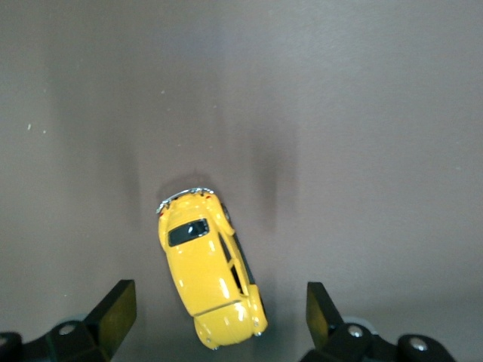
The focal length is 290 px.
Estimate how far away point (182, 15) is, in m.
0.191
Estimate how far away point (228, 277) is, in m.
0.174
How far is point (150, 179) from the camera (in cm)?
20.2
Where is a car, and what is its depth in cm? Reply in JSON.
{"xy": [212, 275], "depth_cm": 17.3}
